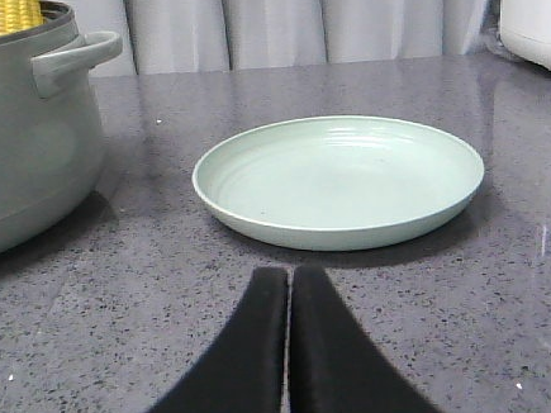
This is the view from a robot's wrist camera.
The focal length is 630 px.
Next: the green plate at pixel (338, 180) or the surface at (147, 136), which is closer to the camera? The green plate at pixel (338, 180).
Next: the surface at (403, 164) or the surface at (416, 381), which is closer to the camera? The surface at (416, 381).
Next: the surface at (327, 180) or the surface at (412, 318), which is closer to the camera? The surface at (412, 318).
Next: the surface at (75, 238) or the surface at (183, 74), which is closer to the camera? The surface at (75, 238).
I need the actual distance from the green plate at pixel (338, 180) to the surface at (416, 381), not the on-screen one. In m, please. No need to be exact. ~0.20 meters.
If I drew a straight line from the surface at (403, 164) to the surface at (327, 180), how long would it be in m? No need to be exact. ~0.06 meters.
